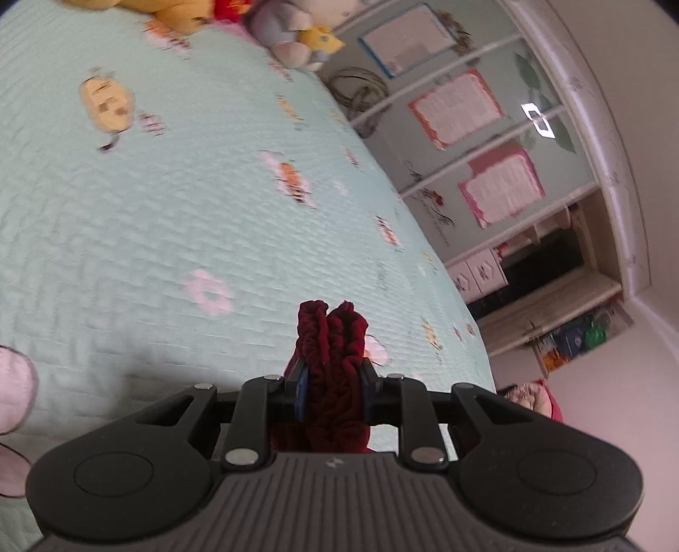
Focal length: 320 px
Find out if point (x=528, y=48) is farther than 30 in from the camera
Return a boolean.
true
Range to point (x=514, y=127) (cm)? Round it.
196
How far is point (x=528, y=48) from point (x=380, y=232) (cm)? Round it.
231
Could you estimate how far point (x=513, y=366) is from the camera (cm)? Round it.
281
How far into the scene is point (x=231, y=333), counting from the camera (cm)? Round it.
31
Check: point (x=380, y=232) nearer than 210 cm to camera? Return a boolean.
true
